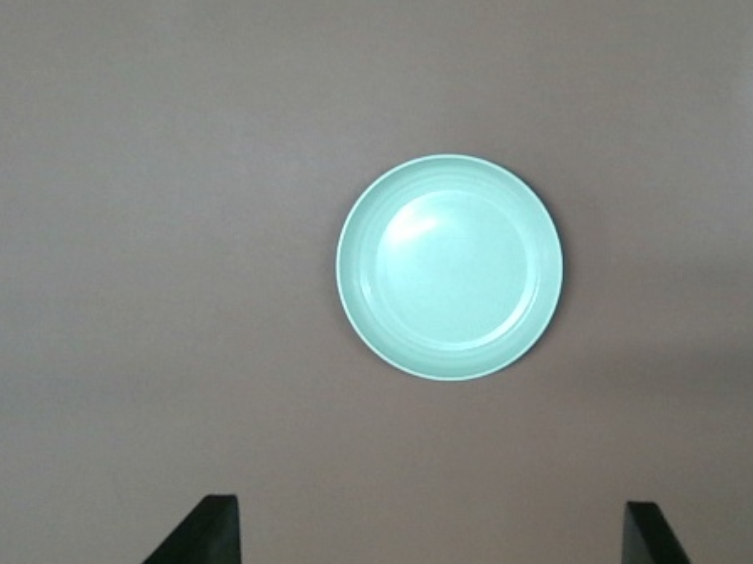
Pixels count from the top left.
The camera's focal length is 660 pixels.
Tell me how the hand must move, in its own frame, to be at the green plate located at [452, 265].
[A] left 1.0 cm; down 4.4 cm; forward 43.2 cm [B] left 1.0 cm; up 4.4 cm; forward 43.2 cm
B
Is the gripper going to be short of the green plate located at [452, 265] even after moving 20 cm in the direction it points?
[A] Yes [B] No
A
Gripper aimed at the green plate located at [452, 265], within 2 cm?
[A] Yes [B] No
B
